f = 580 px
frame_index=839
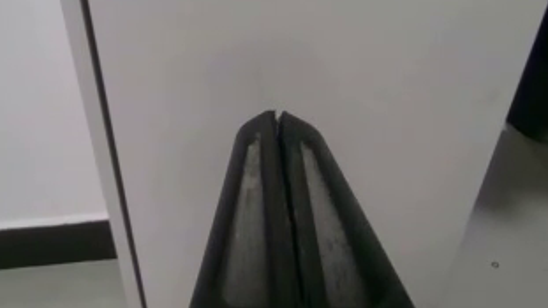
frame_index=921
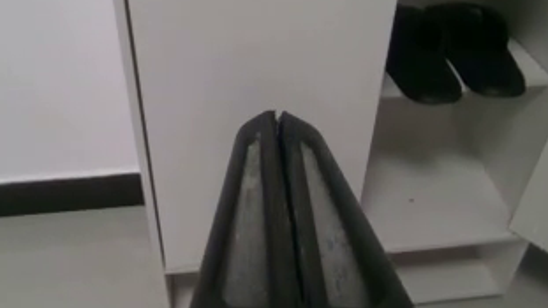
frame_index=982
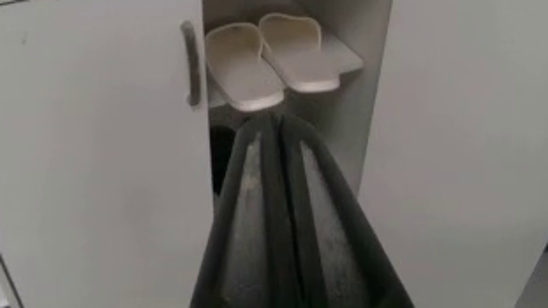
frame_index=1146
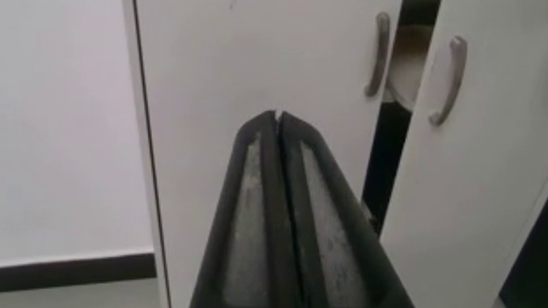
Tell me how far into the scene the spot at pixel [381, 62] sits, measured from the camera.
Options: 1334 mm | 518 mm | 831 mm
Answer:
518 mm
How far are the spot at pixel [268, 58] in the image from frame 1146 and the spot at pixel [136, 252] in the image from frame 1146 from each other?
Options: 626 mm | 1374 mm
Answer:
626 mm
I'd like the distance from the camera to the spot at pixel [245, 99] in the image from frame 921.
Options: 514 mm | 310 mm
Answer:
514 mm
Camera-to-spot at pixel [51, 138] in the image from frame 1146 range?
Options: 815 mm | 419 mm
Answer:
815 mm
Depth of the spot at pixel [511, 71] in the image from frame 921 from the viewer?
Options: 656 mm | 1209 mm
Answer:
656 mm
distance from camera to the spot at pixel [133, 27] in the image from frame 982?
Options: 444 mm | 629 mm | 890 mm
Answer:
444 mm
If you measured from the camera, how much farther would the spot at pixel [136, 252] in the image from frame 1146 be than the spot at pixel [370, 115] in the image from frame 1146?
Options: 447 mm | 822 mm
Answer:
447 mm
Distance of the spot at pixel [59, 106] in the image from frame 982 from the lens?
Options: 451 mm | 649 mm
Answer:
451 mm
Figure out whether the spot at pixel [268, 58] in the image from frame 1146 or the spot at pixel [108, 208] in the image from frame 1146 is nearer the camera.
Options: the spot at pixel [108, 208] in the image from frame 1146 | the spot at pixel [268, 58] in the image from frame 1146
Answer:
the spot at pixel [268, 58] in the image from frame 1146
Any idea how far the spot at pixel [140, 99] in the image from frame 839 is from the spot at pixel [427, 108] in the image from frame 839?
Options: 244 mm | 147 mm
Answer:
147 mm
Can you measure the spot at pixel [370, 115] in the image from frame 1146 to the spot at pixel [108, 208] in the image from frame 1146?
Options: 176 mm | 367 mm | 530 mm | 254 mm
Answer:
530 mm
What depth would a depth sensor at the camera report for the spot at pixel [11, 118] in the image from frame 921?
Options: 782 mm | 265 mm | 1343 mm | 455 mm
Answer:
782 mm
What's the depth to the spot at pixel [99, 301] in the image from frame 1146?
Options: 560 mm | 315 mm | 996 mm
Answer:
996 mm
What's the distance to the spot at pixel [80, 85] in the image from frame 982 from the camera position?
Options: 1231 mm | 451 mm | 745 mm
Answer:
451 mm
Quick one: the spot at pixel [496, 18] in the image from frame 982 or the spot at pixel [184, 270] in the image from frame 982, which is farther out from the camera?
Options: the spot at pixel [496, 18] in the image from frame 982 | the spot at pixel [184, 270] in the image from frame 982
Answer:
the spot at pixel [184, 270] in the image from frame 982
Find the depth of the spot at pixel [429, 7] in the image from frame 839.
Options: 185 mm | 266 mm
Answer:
266 mm
